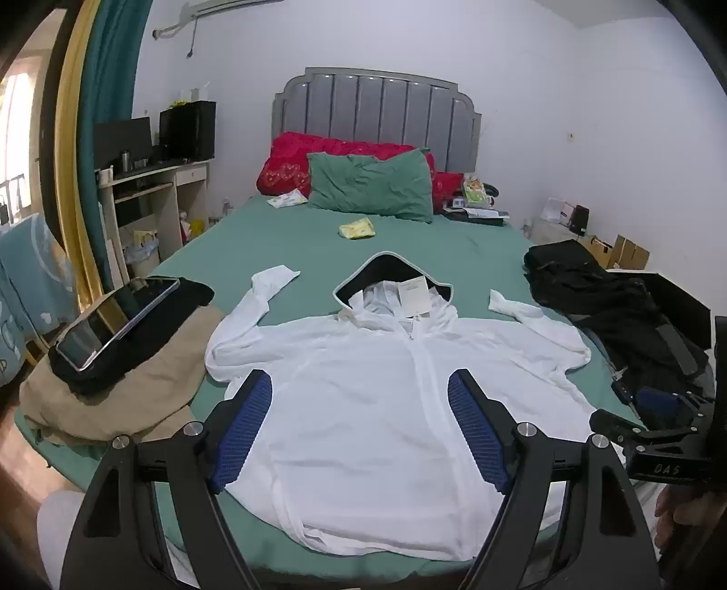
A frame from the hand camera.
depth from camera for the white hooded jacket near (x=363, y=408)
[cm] Around 34.6 centimetres
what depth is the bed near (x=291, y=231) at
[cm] Around 97.8 centimetres
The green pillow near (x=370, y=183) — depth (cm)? Around 124.1 centimetres
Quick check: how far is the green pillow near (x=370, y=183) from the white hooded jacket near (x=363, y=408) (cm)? Around 112.2 centimetres
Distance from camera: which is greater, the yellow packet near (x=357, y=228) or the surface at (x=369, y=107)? The surface at (x=369, y=107)
